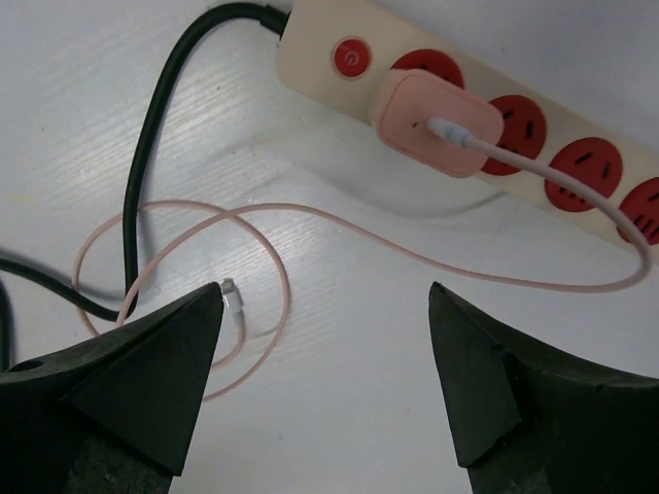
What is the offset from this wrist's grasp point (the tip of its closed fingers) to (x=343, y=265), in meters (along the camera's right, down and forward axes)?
(0.009, -0.006, 0.100)

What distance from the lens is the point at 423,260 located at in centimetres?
24.7

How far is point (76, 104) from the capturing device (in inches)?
8.27

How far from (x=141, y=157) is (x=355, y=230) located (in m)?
0.124

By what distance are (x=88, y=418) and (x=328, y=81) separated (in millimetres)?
154

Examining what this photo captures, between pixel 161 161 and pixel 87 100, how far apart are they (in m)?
0.046

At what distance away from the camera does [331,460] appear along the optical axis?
320 mm

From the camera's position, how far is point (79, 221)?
23.7 centimetres

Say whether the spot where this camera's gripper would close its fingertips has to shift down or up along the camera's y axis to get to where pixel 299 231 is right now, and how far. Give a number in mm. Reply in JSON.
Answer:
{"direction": "up", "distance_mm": 27}

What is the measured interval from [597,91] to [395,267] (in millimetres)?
142

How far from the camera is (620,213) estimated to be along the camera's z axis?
19.1cm

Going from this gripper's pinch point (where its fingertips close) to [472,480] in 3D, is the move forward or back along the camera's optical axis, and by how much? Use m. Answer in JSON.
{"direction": "back", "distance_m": 0.049}

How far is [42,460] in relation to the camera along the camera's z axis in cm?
6.4

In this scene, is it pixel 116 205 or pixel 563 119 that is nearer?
pixel 563 119

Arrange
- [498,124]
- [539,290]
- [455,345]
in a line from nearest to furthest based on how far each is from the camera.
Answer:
1. [455,345]
2. [498,124]
3. [539,290]

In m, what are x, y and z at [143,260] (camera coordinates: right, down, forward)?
(-0.119, 0.010, 0.248)

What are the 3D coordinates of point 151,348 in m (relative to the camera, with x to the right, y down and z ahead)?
(-0.044, 0.024, 0.095)

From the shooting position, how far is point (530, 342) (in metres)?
0.092

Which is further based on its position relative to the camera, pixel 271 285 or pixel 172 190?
pixel 271 285

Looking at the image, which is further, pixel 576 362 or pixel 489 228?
pixel 489 228

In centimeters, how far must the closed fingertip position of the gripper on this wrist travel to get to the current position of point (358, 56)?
10.3

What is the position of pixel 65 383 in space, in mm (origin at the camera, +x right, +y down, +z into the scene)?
(-45, 23, 66)

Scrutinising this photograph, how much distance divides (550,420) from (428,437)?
0.279 m

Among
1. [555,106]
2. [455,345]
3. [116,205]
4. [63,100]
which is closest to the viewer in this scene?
[455,345]

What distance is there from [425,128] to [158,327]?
4.12 inches

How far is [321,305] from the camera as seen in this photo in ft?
0.855

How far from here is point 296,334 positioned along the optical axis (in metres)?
0.270
